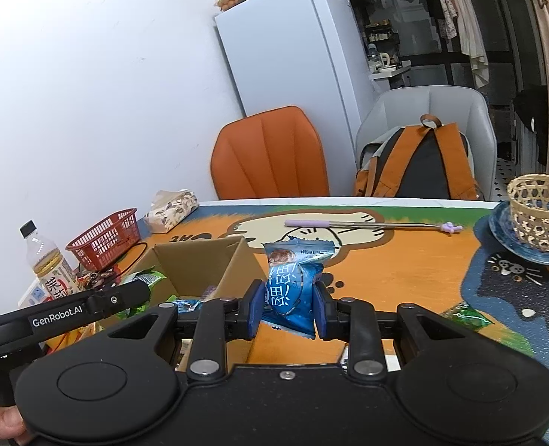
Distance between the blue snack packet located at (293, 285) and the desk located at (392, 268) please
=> The blue snack packet located at (293, 285) and the desk located at (392, 268) are 26.7 cm apart.
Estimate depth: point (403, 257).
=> Relative to the camera, point (403, 257) sits at a depth of 36.1 cm.
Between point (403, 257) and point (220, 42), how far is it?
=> Measured in 3D, the distance from point (220, 42) to point (403, 257) is 127.7 cm.
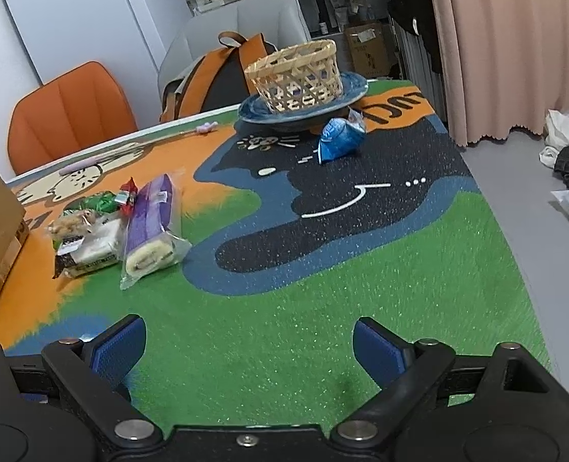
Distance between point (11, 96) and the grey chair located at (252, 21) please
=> Point (11, 96) and the grey chair located at (252, 21) are 92.5 cm apart.
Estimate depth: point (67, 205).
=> Relative to the camera, point (67, 205) sits at a depth of 46.7 cm.
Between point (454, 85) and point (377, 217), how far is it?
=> Measured in 3D, the distance from point (377, 217) to point (454, 85) is 150.0 cm.
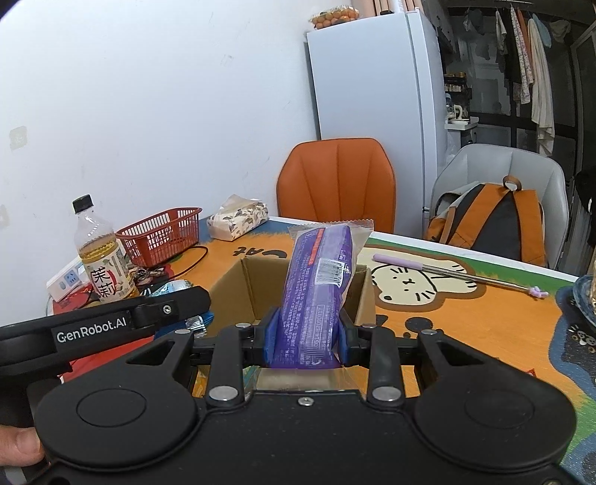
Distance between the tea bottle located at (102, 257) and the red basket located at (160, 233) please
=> The tea bottle located at (102, 257) and the red basket located at (160, 233) are 26.3 cm apart.
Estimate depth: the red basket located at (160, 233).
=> Relative to the camera, the red basket located at (160, 233) sits at a depth of 56.4 cm.
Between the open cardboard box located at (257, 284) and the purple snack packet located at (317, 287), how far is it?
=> Measured in 3D, the distance from the purple snack packet located at (317, 287) to the open cardboard box located at (257, 284) is 22.2 cm.
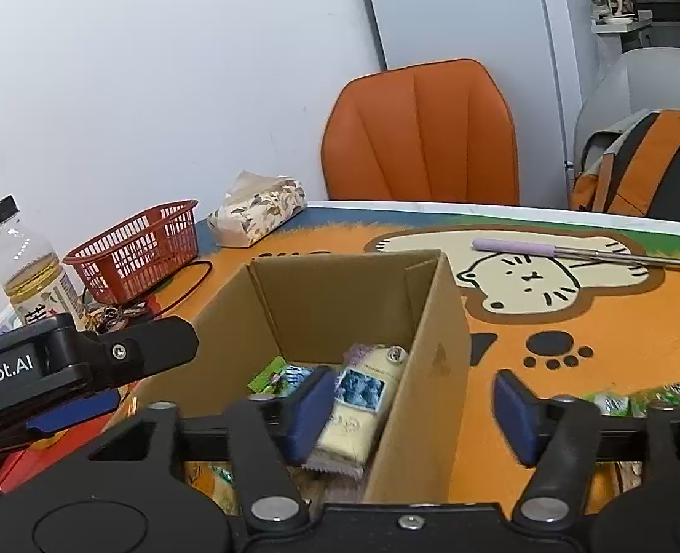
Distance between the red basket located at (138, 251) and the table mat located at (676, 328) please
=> The red basket located at (138, 251) and the table mat located at (676, 328) are 64.7 cm apart.
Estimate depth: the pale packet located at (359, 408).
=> Relative to the camera, the pale packet located at (359, 408) sits at a depth of 25.7 cm.
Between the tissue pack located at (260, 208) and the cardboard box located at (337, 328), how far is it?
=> Measured in 3D, the distance from the cardboard box located at (337, 328) to the tissue pack located at (260, 208) is 38.0 cm.
